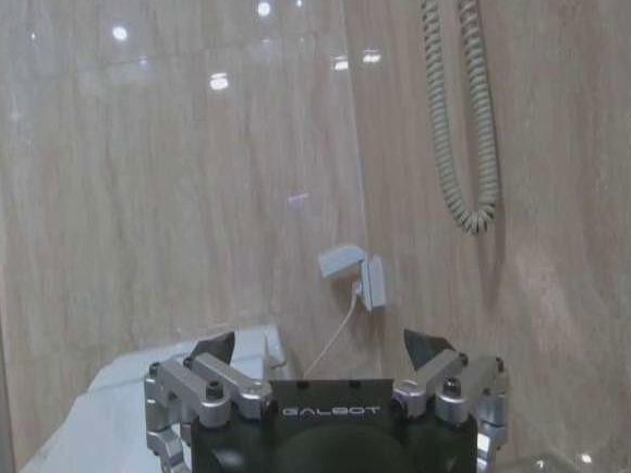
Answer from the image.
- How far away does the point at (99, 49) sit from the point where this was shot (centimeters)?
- 99.9 cm
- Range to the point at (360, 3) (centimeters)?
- 98.0 cm
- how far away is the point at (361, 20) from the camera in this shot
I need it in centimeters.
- 97.9 cm
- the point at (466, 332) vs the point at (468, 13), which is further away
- the point at (466, 332)
